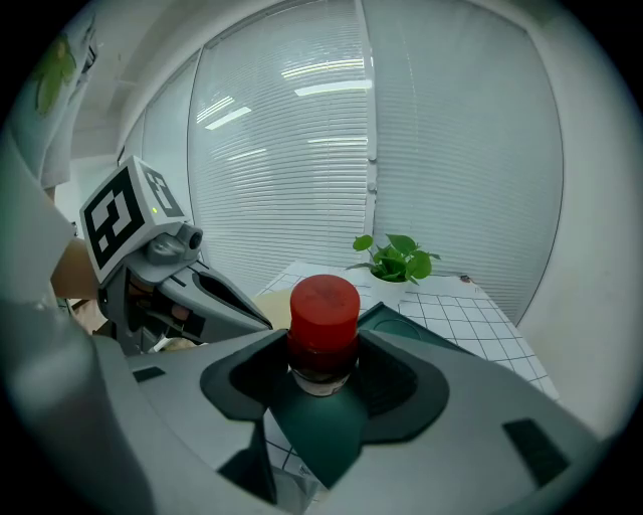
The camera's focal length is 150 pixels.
Width across the red cap at (325, 303), please. (Unit: cm) A rough figure will do. Write numbers in words.

Three centimetres.

distance camera the red cap at (325, 303)
(Unit: cm) A rough figure will do. Write numbers in words.

Eight centimetres.

